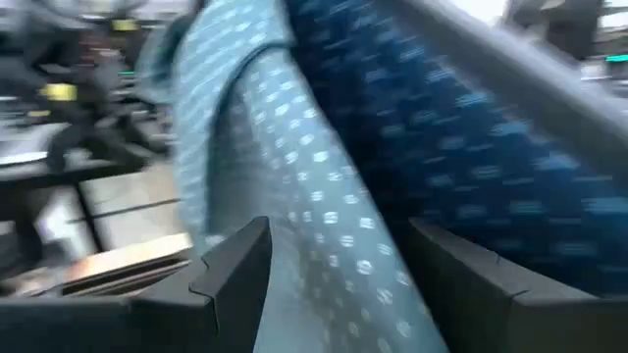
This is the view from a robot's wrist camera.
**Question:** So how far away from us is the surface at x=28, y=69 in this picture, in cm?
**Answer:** ~40.9 centimetres

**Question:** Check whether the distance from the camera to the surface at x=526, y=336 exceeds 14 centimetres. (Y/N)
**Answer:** N

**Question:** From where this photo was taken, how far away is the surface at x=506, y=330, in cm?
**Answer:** ~6.0 centimetres

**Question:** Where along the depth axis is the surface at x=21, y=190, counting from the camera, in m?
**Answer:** ~0.826 metres

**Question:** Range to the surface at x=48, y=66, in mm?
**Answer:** ~408 millimetres

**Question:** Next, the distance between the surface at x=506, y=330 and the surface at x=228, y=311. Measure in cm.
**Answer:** ~5.4 centimetres

